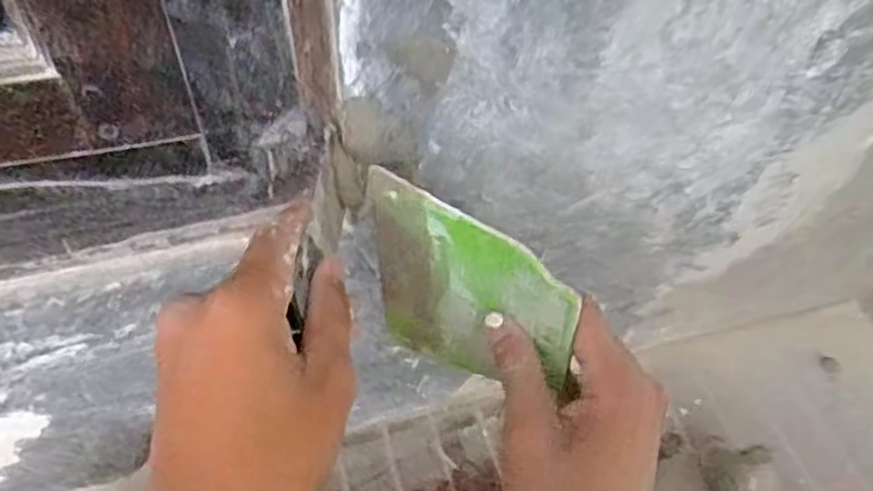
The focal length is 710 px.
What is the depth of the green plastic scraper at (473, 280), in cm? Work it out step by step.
Edge pixels: (370, 167), (570, 397)
Physical size: about 14.4 cm
Apparent size = sqrt((570 - 370)^2 + (397 - 167)^2) = 305 px
Depth = focal length * physical size / apparent size = 710 * 14.4 / 305 = 33.5 cm
